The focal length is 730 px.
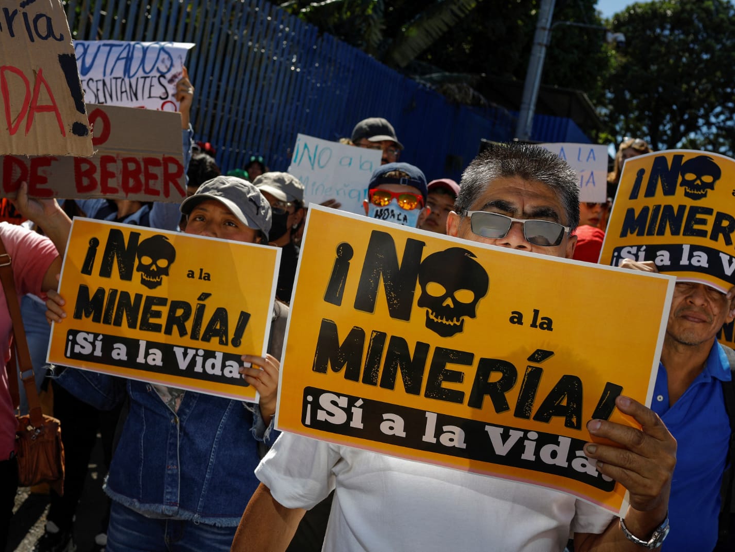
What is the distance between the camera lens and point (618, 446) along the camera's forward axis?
1598 mm

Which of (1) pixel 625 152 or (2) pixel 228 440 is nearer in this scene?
(2) pixel 228 440

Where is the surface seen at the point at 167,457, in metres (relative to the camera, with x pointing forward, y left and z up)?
(2.55, 0.70, -0.63)

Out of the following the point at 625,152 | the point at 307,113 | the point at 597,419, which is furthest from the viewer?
the point at 307,113

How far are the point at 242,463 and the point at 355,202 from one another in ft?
11.7

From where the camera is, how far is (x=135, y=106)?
174 inches

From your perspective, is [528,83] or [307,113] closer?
[307,113]

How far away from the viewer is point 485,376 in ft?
5.75

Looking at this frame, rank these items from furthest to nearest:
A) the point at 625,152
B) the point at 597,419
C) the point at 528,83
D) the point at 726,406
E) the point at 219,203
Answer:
the point at 528,83, the point at 625,152, the point at 219,203, the point at 726,406, the point at 597,419

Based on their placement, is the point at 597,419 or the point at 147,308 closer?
the point at 597,419

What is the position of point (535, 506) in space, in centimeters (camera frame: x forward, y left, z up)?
(173, -39, -54)

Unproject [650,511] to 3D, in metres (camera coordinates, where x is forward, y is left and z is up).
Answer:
(1.58, -0.60, -0.50)

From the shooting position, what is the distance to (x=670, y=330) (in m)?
2.62

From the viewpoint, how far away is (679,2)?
37.9 meters

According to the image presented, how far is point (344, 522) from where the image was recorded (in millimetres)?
1750

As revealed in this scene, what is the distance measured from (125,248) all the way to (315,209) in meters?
1.24

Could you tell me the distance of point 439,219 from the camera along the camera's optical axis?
4.69 meters

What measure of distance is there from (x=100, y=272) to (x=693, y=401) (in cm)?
216

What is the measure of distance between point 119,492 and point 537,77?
12.8 metres

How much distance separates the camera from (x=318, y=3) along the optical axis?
14.7 meters

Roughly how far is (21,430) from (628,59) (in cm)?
3878

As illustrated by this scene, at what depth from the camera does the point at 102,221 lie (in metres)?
2.74

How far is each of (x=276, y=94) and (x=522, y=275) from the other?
340 inches
